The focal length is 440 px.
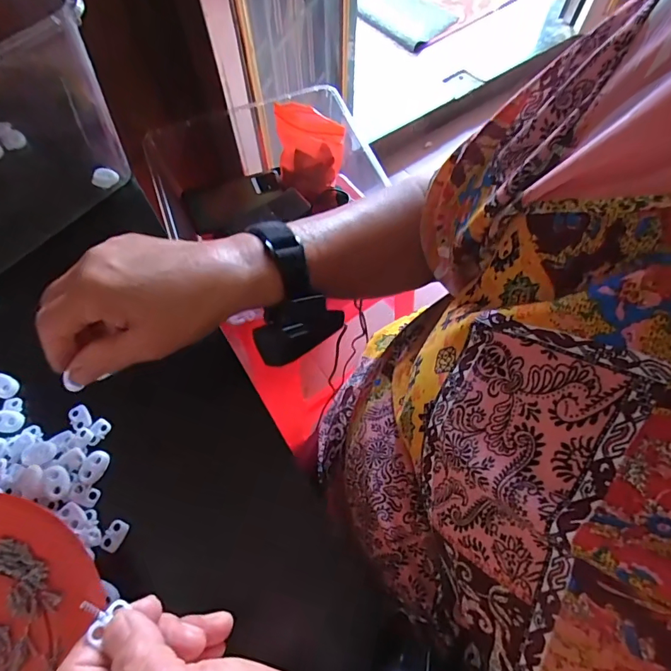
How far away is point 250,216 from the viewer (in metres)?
0.691

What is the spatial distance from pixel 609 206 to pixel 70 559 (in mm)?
345

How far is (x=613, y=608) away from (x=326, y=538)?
255 mm

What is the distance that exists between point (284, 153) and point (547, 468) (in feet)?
2.147

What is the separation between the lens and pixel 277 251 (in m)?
0.292

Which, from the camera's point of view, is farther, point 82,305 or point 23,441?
point 23,441

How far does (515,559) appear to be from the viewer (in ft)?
0.642

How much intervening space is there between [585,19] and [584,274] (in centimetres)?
197.4

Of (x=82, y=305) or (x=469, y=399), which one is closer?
(x=469, y=399)

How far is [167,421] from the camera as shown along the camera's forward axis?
393 millimetres

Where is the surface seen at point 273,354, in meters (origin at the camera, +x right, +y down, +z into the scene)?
(-0.043, 0.013, 0.305)

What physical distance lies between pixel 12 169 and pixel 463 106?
5.027ft

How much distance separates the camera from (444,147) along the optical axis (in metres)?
1.392

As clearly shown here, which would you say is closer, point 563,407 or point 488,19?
point 563,407

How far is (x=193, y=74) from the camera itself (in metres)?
0.598

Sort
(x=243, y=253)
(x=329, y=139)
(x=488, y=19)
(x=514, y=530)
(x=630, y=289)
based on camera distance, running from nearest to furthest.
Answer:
(x=630, y=289) → (x=514, y=530) → (x=243, y=253) → (x=329, y=139) → (x=488, y=19)

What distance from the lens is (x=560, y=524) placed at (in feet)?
0.562

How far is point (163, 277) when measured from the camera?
259 mm

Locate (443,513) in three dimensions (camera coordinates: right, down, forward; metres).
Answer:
(0.056, 0.092, 0.228)

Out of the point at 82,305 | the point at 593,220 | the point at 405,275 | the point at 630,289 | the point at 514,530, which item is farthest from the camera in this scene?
the point at 405,275

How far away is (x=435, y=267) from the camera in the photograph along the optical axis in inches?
13.24

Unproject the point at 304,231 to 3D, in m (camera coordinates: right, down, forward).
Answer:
(-0.022, -0.075, 0.317)

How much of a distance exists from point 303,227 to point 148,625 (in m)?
0.249
